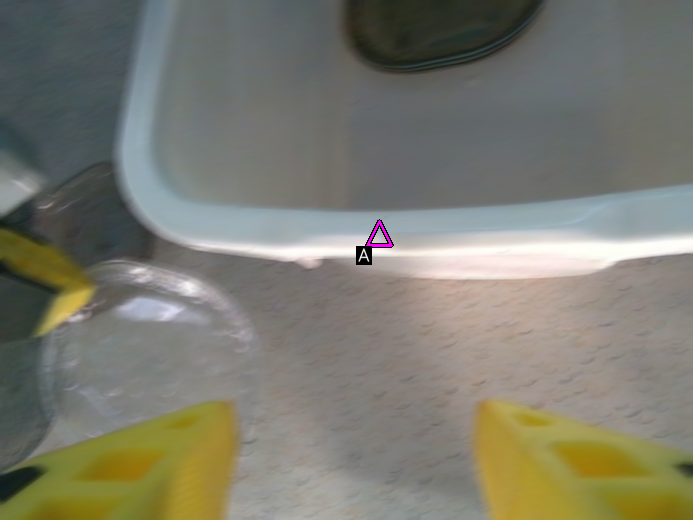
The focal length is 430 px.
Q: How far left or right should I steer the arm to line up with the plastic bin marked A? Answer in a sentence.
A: To be in line with the plastic bin marked A, the fingertips should slide 0.007 m to the right.
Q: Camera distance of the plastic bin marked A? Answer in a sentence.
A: From where the picture was taken, the plastic bin marked A is about 0.113 m away.
